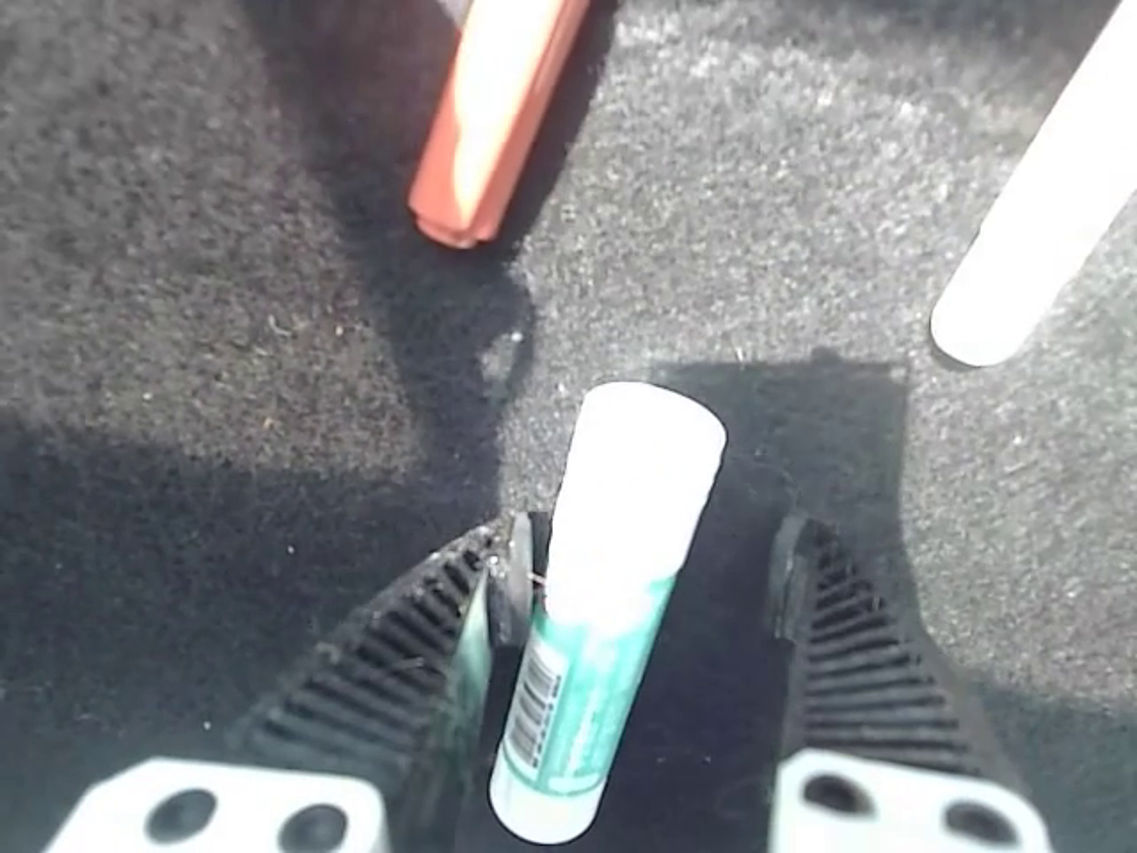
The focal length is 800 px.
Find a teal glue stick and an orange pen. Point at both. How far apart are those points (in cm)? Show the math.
Teal glue stick: pixel (604, 589), depth ≈ 11.5 cm
Orange pen: pixel (500, 107), depth ≈ 9.9 cm
Offset across the image ≈ 6.4 cm
Depth offset = 11.5 − 9.9 = 1.6 cm
Straight-line distance = √(offset across the image² + depth offset²) = √(6.4² + 1.6²) = 6.6 cm
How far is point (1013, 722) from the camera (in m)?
0.15
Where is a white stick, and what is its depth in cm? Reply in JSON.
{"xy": [1049, 214], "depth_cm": 10.6}
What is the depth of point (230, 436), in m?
0.13
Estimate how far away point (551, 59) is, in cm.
9.9
